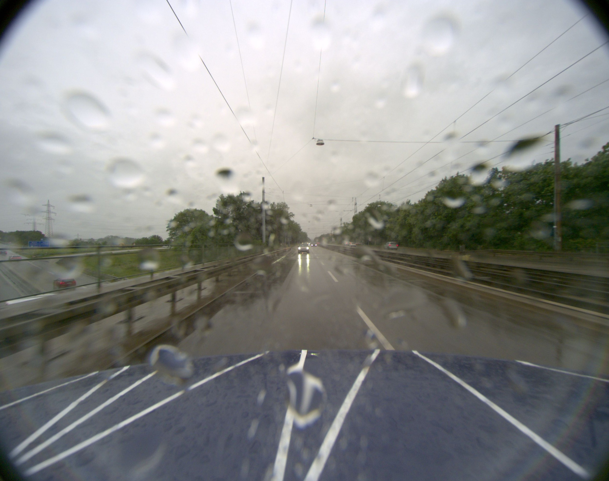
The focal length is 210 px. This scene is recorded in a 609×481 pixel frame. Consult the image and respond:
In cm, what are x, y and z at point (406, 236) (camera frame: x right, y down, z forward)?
(2407, -145, 5092)

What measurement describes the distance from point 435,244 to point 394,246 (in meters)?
6.71

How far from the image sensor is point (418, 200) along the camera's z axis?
57.9 meters

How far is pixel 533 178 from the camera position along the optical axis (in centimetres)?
2415

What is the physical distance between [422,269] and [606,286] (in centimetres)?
520

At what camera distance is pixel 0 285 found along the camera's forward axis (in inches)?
186

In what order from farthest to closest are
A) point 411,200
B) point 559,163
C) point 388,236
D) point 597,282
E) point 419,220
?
point 411,200, point 388,236, point 419,220, point 559,163, point 597,282

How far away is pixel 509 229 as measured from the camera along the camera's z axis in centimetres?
2499

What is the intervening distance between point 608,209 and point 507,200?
316 inches

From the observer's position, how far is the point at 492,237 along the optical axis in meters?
26.1

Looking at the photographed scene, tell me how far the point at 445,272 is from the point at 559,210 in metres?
21.4

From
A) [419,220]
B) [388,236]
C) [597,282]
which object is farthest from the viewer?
[388,236]

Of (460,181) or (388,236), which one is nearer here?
(460,181)

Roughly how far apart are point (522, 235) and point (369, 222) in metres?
52.2

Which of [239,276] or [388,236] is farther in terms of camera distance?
[388,236]

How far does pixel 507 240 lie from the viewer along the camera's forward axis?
2490 centimetres

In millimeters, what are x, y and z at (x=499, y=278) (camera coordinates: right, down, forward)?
(7091, 1315, 7837)

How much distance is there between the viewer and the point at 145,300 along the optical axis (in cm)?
402

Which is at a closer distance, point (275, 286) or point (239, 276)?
point (275, 286)

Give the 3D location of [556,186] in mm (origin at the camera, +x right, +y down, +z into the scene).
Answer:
(23055, -5190, 19663)

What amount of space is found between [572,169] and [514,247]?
8398mm

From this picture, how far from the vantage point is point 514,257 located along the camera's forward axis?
1912 cm

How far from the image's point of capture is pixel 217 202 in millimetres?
36769
